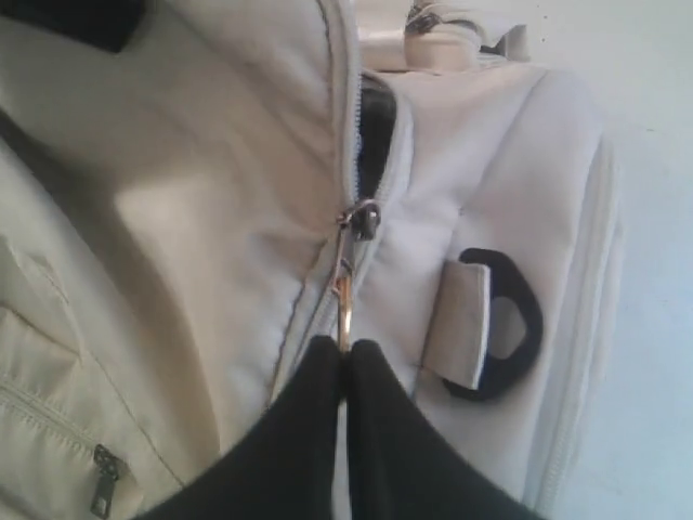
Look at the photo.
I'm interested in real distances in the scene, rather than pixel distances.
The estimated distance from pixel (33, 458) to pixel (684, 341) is 40.5 centimeters.
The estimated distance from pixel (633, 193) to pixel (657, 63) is 12.1 centimeters.
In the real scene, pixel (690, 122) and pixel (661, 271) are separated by 12.8 centimeters, point to point.
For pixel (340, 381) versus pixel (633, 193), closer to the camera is pixel (340, 381).
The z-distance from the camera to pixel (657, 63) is 43.8 centimeters.
